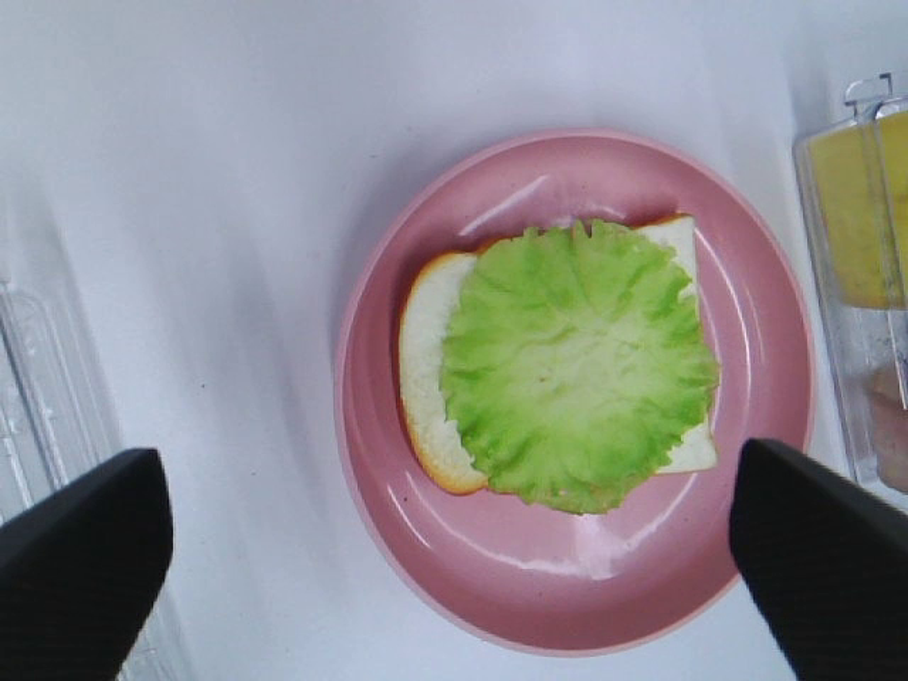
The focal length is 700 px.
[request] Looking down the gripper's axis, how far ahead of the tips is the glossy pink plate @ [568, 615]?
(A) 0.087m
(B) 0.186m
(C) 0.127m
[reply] C
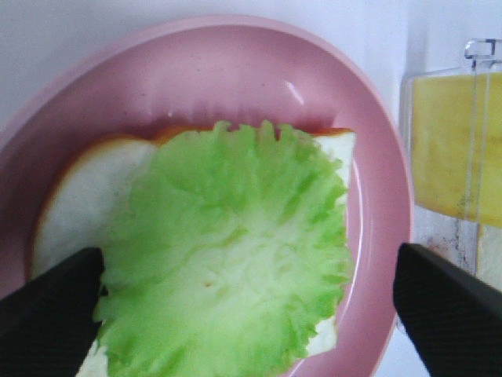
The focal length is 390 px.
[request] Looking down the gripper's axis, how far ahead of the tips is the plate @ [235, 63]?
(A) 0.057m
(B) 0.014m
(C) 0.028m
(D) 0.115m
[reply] A
